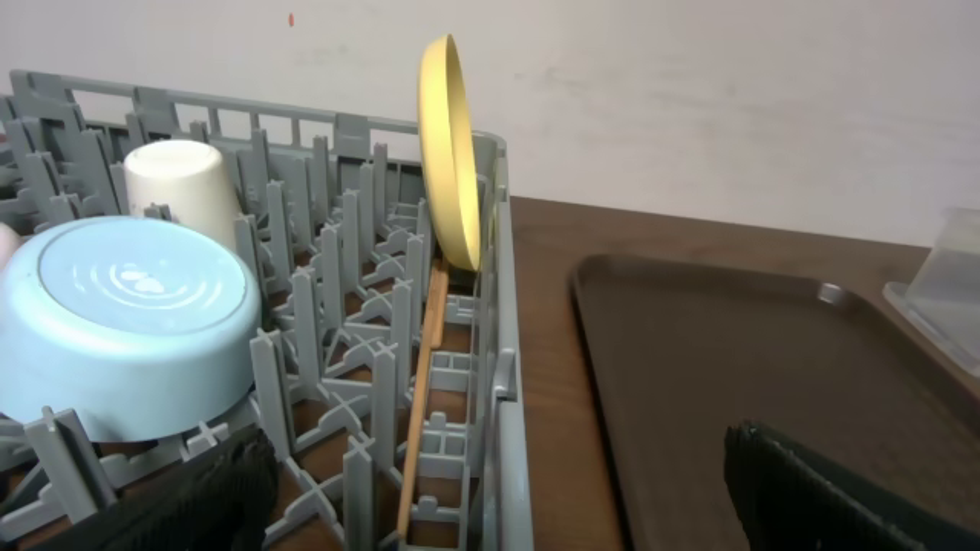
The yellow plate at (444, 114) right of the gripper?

no

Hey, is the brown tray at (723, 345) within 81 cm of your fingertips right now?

yes

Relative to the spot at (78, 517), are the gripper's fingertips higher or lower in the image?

higher

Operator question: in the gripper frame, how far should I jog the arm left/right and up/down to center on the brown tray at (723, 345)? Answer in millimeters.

right: 192 mm / down: 162 mm

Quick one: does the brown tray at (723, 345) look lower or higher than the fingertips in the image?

higher

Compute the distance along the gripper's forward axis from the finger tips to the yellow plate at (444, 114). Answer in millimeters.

258 mm

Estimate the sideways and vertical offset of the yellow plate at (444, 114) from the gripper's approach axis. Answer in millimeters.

left: 31 mm / up: 26 mm

